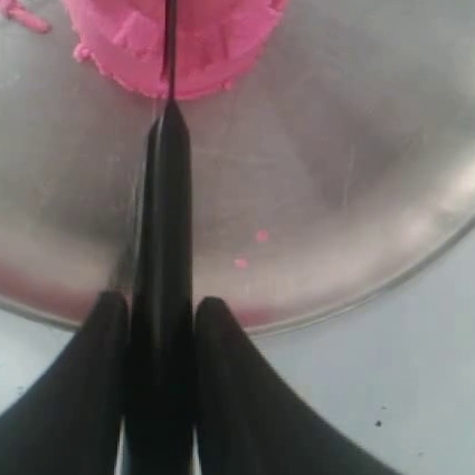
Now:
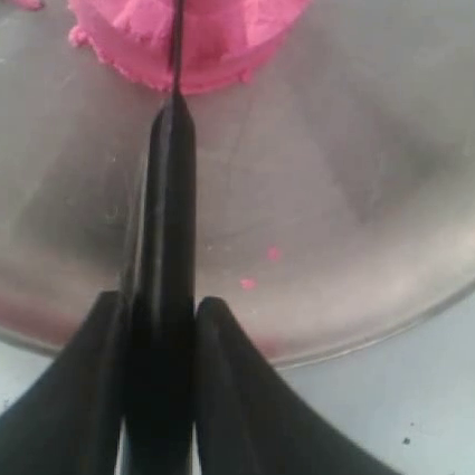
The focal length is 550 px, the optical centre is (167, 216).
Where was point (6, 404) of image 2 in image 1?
[20, 390]
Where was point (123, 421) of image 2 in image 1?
on the gripper
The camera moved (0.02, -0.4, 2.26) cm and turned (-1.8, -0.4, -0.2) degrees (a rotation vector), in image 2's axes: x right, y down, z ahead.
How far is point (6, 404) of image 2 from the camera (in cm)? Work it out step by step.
Match in image 1: (20, 390)
Lens distortion: small
With the camera's turn undone = (20, 390) rotated by (1.8, 0.4, 0.2) degrees = (25, 370)
Shift in y = 370 - 404 = -34 px
Pixels from centre = 370 - 216 = 154 px
Depth = (focal length × move down - pixels from centre × move ahead) / shift = (550 × (-0.4) - 154 × 2.26) / (-34) = (-220 - 348.04) / (-34) = -568.04 / (-34) = 16.7 cm
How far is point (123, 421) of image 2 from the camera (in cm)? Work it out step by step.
Match in image 1: it moves with the camera, so can't triangulate
Depth by eye ≈ 10.5 cm
